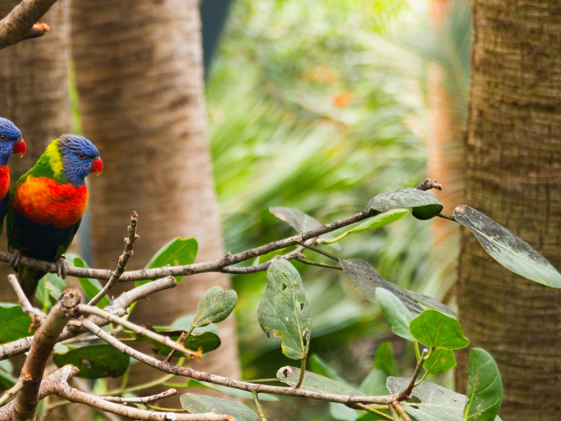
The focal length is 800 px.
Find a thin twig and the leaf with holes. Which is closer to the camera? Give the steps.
Thin twig: at (140, 330), depth ≈ 85.4 cm
Leaf with holes: at (509, 248), depth ≈ 103.5 cm
Compare the depths: 85.4 < 103.5
Answer: thin twig
